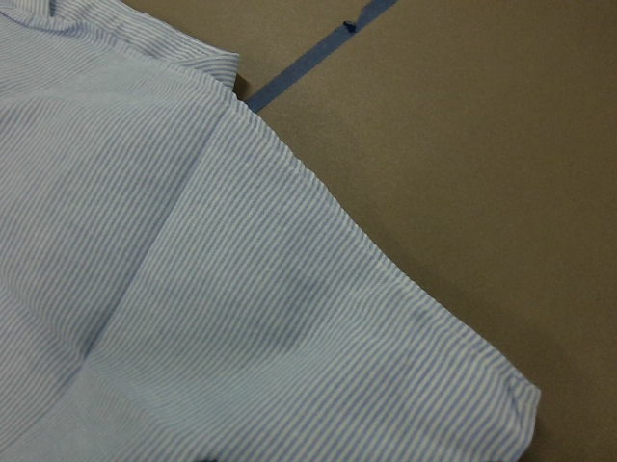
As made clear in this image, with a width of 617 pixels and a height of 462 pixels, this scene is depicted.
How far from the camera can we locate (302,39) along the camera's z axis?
229 mm

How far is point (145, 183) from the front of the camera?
0.189 metres

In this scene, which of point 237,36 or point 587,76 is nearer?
point 587,76

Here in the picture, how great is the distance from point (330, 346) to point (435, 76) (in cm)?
13.2

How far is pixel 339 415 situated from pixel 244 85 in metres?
0.163

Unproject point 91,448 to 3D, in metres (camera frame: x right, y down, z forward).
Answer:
(-0.080, 0.080, 0.163)

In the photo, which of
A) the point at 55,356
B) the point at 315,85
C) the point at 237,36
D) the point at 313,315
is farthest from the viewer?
the point at 237,36

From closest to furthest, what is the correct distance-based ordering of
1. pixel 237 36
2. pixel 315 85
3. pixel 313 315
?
pixel 313 315 → pixel 315 85 → pixel 237 36

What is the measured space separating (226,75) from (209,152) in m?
0.053

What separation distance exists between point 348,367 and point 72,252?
12.4cm

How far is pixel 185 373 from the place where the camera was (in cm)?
17.2

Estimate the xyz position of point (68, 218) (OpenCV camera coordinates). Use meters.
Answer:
(-0.103, -0.005, 0.190)

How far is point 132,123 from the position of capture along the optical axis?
0.194 meters

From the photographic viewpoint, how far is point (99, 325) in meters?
0.185

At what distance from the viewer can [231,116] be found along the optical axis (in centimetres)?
18.7

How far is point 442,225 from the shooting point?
0.603 feet

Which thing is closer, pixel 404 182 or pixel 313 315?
pixel 313 315

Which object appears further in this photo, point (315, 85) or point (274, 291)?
point (315, 85)

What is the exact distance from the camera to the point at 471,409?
0.463ft

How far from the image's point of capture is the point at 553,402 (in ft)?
0.513

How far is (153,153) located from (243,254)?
6.0cm

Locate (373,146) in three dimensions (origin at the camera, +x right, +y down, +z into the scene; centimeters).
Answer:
(2.9, -3.7, 20.1)
